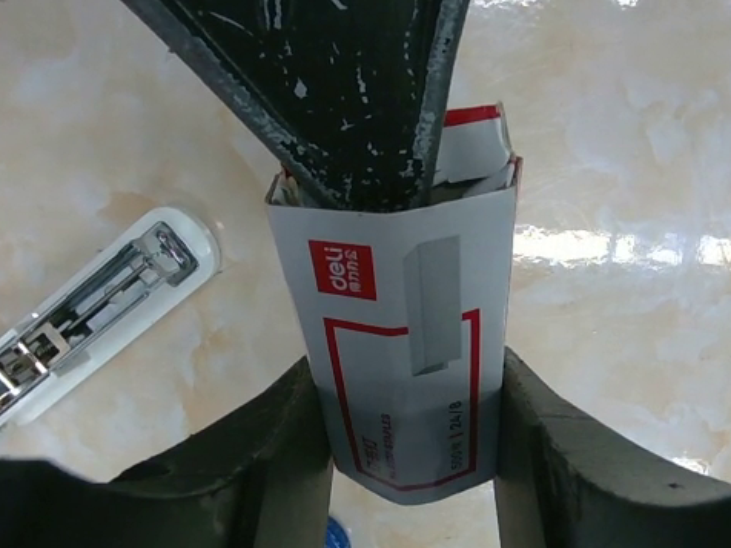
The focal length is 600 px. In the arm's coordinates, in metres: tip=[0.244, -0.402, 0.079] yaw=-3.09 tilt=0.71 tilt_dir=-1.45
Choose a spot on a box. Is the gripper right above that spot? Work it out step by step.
Box: pixel (398, 293)
Spot straight below the gripper: (412, 360)
Gap right in the picture ≈ 0.002 m
Gap up in the picture ≈ 0.027 m
Picture right, in the arm's axes = (cos(yaw), sin(yaw)) = (cos(-3.09), sin(-3.09)) = (-0.999, -0.052)
Picture up, in the arm's axes = (-sin(yaw), cos(yaw)) = (0.052, -0.999)
Move = gap right × picture right + gap up × picture up = 0.002 × (-0.999, -0.052) + 0.027 × (0.052, -0.999) = (-0.001, -0.027) m
Goal = tip + move = (0.244, -0.402) + (-0.001, -0.027) = (0.243, -0.429) m
Length of the move = √((-0.001)² + (-0.027)²) = 0.027 m
Lined up (within 0.02 m)? 0.027 ≥ 0.02, so no
